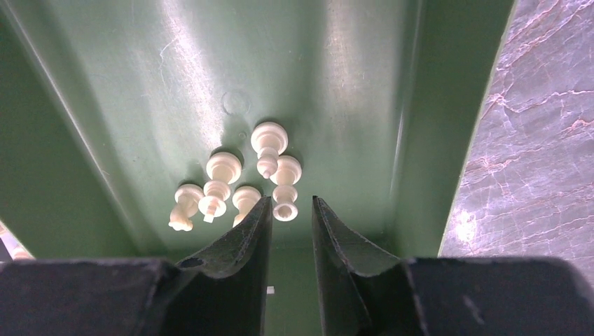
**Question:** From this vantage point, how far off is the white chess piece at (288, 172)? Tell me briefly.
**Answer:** Roughly 0.167 metres from the viewpoint.

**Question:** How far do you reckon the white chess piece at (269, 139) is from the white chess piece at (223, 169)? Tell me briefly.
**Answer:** Just about 0.031 metres.

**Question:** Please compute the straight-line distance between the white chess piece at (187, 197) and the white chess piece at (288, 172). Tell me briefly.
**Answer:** I'd say 0.061 metres.

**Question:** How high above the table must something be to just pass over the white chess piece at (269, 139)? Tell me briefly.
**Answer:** Its top is 0.033 metres up.

